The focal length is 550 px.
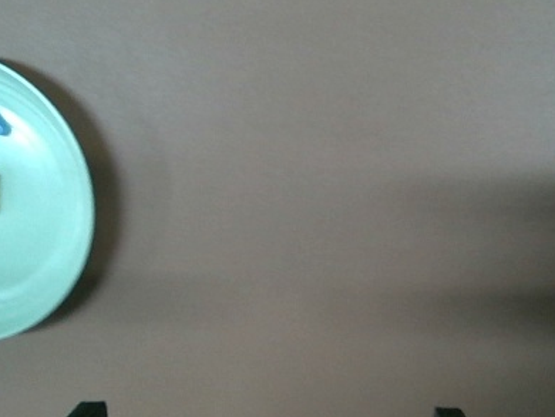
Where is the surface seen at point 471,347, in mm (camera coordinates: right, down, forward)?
(138, 99, 382)

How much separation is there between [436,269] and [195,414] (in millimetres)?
207

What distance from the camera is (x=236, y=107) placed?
374 mm

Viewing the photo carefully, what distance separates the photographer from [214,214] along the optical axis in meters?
0.386

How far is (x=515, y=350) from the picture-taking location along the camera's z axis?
1.243 ft

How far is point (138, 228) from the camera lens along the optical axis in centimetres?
39.3

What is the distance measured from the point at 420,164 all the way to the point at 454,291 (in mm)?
92

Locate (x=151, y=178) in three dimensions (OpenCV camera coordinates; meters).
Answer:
(-0.086, -0.020, 0.387)

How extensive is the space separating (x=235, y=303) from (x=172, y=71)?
165 mm

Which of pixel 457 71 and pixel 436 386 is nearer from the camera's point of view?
pixel 457 71

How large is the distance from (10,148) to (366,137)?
24.4 centimetres

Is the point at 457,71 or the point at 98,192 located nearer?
the point at 457,71

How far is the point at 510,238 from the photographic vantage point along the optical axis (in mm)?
368

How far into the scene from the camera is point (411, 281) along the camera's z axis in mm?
379

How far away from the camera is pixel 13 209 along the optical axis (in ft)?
1.297

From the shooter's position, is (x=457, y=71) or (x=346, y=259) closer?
(x=457, y=71)

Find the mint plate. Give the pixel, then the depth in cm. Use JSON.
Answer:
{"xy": [46, 262], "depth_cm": 39.6}

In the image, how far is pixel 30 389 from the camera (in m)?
0.421
